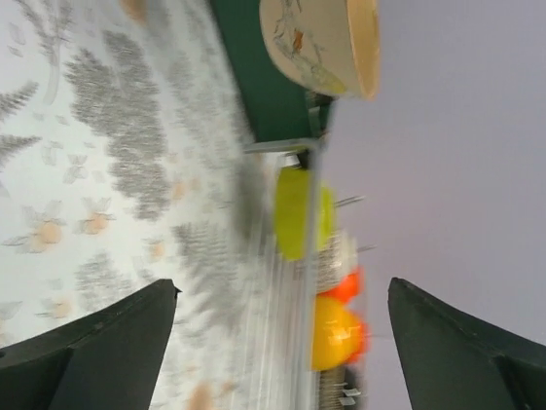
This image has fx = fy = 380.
(1) After going 20 cm forward, am I still short of the beige bowl near column 321, row 43? Return a boolean.
Solution: False
(2) how far in front of the tool tip is the dish rack near column 276, row 384, along the approach
In cm, please.
Solution: 10.7 cm.
(3) Relative to the gripper, how far over to the left or right is the beige bowl near column 321, row 43? In cm, please.
Solution: 2.2 cm right.
(4) Work out how far left or right the dish rack near column 276, row 384 is from the claw. In cm, please.
Solution: 1.0 cm left.
